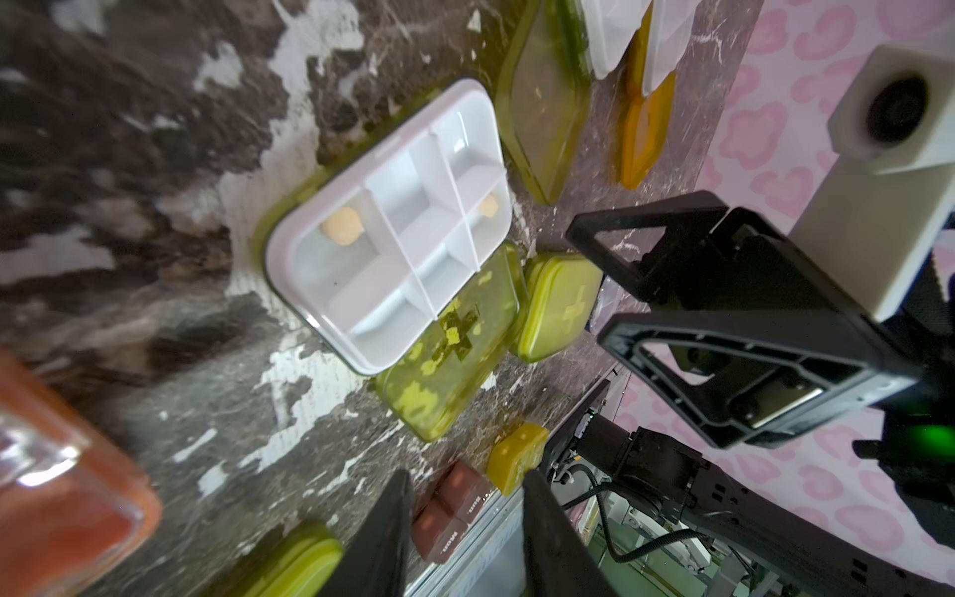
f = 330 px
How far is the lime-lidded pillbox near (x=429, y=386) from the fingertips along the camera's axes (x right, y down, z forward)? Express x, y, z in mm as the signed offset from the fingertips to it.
[-20, -5, 85]

